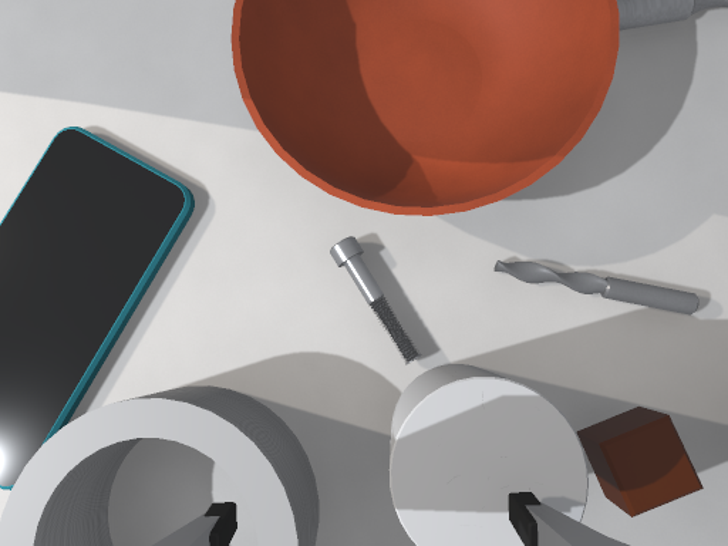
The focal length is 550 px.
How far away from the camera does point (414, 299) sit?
0.759 feet

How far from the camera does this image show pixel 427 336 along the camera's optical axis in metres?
0.229

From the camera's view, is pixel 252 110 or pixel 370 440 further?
pixel 370 440

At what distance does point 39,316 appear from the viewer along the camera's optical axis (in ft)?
0.759

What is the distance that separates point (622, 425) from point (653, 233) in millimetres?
81

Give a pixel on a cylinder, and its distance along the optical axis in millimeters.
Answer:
(479,457), 151 millimeters

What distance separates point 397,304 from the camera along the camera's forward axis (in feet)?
0.759

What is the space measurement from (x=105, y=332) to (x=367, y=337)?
4.32 inches

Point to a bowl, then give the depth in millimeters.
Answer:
(424, 93), 237 millimeters

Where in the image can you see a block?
(639, 459)

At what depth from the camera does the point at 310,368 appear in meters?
0.230

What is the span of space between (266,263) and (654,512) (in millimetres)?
187

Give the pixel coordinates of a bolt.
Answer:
(373, 293)

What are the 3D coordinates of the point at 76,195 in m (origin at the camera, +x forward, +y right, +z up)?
(0.237, -0.125, 0.034)

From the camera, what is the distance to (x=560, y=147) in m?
0.191

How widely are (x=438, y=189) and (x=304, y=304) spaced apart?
74 mm

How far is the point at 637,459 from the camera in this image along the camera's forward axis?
193mm

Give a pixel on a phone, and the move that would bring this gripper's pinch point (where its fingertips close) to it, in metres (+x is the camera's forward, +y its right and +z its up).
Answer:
(74, 279), offset (0.088, -0.125, 0.060)

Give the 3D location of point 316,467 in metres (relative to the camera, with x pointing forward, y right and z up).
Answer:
(0.226, -0.020, -0.080)

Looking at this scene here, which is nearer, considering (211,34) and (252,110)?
(252,110)

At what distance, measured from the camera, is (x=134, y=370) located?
0.770ft
